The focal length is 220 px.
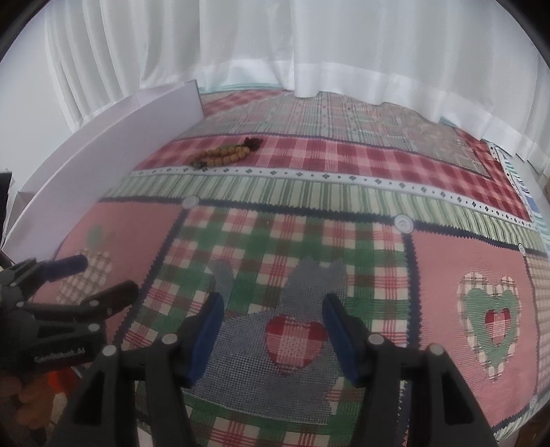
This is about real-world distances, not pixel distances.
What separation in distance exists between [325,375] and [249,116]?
1.448ft

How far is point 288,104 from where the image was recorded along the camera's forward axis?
0.43 m

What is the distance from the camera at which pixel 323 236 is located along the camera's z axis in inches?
7.95

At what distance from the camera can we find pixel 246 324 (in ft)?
0.51

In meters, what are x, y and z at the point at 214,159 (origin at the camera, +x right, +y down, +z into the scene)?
(-0.085, -0.092, 0.292)

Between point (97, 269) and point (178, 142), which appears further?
point (178, 142)

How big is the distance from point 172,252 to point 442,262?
27.7cm

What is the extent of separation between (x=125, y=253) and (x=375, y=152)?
0.37 m

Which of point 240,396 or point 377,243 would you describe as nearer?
point 240,396

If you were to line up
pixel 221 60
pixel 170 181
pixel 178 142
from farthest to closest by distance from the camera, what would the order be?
pixel 221 60 → pixel 178 142 → pixel 170 181

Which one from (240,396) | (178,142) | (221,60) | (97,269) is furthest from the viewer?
(221,60)

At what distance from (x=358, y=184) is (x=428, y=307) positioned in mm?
159

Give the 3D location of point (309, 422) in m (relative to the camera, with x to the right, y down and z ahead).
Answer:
(0.025, 0.136, 0.100)

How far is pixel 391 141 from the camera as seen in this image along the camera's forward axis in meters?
0.32

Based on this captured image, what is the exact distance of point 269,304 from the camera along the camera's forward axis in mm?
164

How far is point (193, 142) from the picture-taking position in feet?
1.15

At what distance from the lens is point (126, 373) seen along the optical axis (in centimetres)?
5.3

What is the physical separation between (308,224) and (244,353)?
0.13m

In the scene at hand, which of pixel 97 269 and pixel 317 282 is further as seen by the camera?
pixel 97 269

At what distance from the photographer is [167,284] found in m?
0.18

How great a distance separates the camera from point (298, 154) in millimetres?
296

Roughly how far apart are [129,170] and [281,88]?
439 millimetres

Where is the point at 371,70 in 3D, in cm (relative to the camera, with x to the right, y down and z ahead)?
(22.2, -35.9, 37.0)
